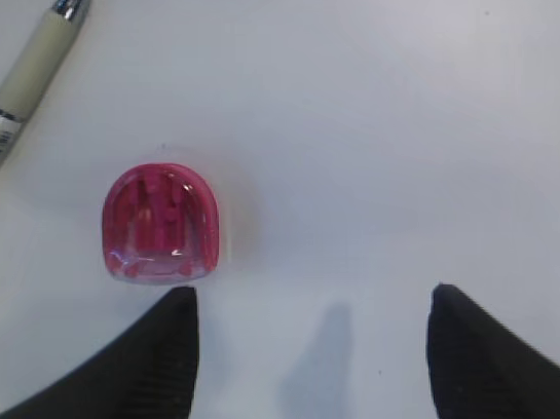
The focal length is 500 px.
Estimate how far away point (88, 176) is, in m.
0.184
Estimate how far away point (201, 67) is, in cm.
18.1
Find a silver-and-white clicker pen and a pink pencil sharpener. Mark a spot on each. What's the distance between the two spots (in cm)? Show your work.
Silver-and-white clicker pen: at (23, 87), depth: about 17.4 cm
Pink pencil sharpener: at (160, 215), depth: about 17.1 cm
Gap across the image: about 6.5 cm
Depth gap = 17.4 - 17.1 = 0.3 cm
Distance = sqrt(gap across the image^2 + depth gap^2) = sqrt(6.5^2 + 0.3^2) = 6.5 cm
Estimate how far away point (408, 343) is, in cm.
18.6
